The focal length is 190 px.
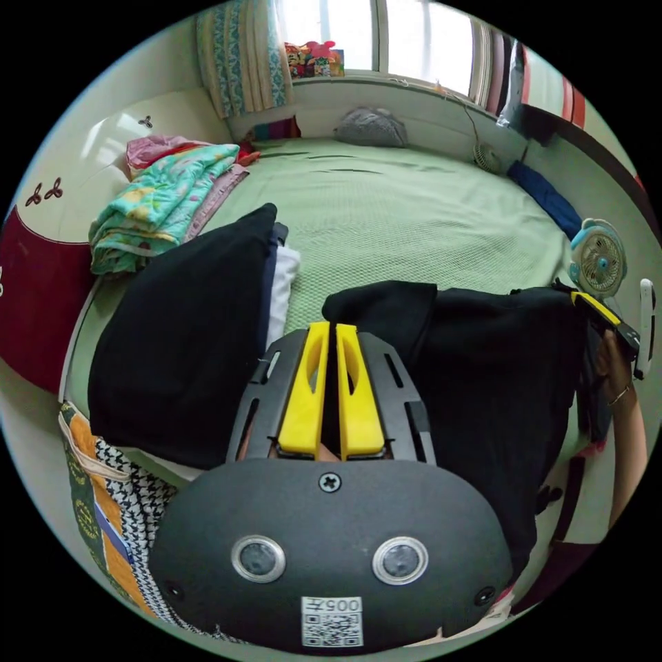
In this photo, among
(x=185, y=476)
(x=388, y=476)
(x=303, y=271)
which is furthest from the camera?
(x=303, y=271)

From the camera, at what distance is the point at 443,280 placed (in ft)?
1.03

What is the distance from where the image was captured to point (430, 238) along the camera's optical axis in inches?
14.08

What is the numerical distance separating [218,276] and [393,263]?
11.06 inches

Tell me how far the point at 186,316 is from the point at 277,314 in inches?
4.70

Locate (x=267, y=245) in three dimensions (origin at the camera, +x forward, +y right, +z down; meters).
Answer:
(0.245, -0.092, -0.126)

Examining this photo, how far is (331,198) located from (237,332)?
432 mm

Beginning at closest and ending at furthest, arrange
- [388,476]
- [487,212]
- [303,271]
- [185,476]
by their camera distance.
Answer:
[388,476], [185,476], [303,271], [487,212]

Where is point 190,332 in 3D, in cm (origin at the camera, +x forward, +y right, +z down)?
(19.5, -17.0, -0.4)

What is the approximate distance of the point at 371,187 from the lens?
0.46 metres

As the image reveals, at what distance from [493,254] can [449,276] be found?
19.6cm

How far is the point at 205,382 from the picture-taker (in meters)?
0.19

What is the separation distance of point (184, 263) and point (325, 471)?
303 mm

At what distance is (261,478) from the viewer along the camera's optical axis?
0.05 m

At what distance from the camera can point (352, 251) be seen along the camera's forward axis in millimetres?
330

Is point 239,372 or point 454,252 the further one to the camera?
point 454,252

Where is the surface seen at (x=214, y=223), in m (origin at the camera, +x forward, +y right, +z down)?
(0.440, -0.343, -0.326)

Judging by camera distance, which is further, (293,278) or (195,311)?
(293,278)

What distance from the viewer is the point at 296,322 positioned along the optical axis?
0.903 ft

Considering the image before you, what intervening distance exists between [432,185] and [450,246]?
39.1 cm

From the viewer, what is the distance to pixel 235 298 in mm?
214

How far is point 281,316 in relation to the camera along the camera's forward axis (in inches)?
10.01
